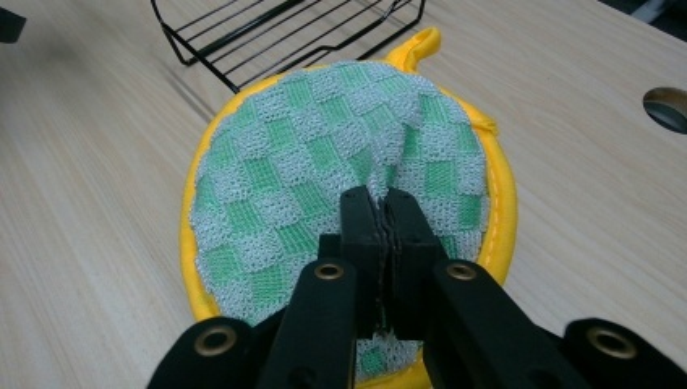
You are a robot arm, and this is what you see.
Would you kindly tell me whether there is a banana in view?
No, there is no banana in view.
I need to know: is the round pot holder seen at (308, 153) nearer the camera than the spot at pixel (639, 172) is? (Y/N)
Y
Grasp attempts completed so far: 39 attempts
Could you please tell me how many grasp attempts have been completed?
39 attempts
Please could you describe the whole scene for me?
A black gripper is pinching a round, green and pale checkered cloth pad with yellow trim. It is over a light wood-grain surface, with a black wire rack behind it. A round hole is visible in the surface on the right.
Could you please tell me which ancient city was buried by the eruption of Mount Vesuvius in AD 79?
Pompeii
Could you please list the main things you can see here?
Pot holder, wire rack, black gripper, table
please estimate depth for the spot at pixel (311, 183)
5in from the camera.
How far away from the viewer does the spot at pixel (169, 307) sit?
It's about 8in away.
